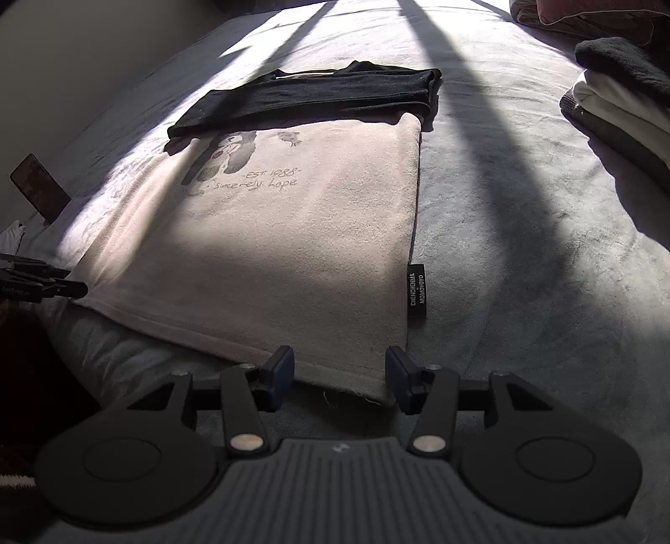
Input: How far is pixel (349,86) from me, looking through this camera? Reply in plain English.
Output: That's 14.0 in.
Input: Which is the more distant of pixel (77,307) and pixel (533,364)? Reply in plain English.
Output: Pixel (77,307) is farther.
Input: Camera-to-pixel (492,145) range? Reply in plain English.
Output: I'd say 9.9 in.
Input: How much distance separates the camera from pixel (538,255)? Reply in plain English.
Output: Its depth is about 7.1 in.
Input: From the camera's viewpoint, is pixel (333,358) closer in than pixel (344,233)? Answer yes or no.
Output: yes
